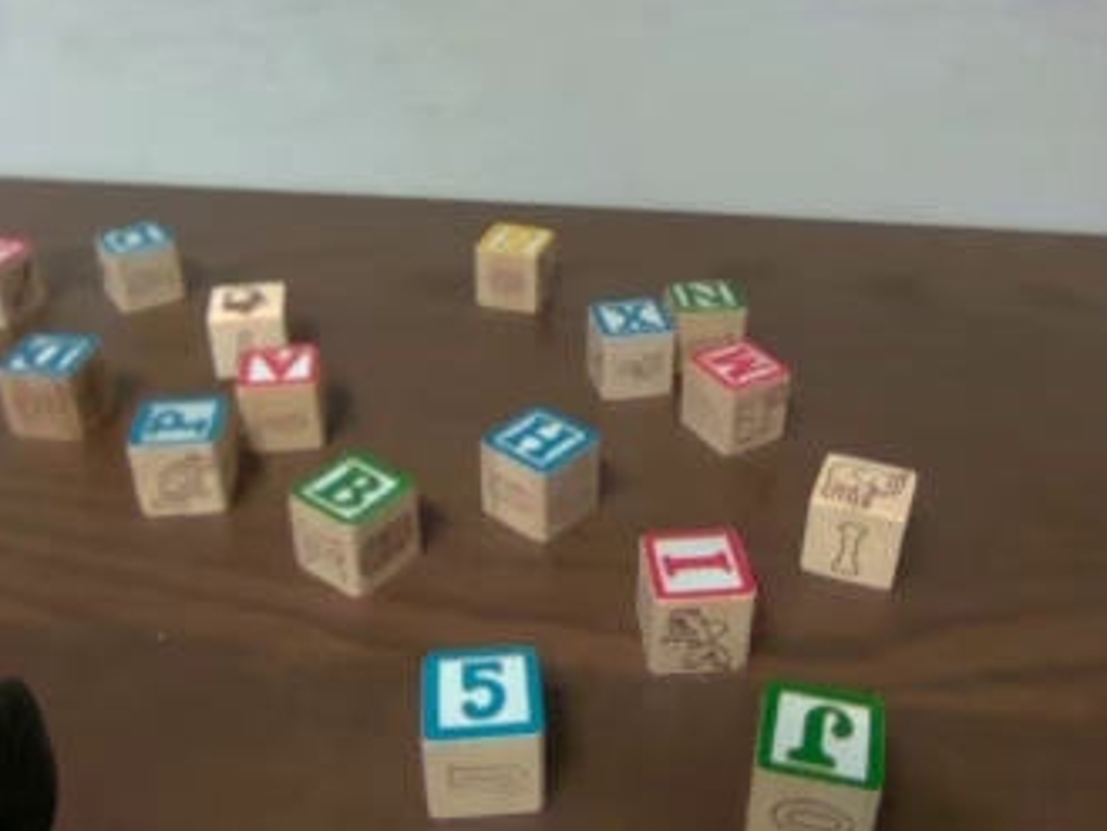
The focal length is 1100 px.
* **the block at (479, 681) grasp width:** 30 mm
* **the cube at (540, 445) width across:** 39 mm
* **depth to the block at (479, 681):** 279 mm
